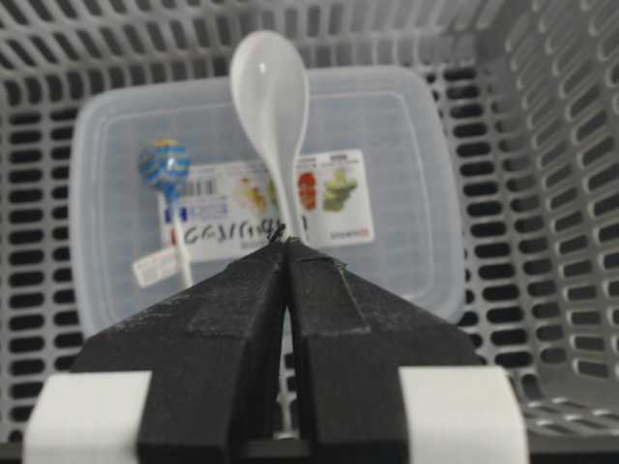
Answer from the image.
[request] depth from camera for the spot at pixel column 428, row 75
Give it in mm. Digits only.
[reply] 447
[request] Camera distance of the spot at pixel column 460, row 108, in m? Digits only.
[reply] 0.441
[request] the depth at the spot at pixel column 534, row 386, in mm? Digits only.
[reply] 396
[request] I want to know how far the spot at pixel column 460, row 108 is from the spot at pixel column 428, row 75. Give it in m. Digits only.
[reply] 0.034
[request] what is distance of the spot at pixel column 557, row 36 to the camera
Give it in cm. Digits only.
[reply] 37.0
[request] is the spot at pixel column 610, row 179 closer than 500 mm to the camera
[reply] Yes.
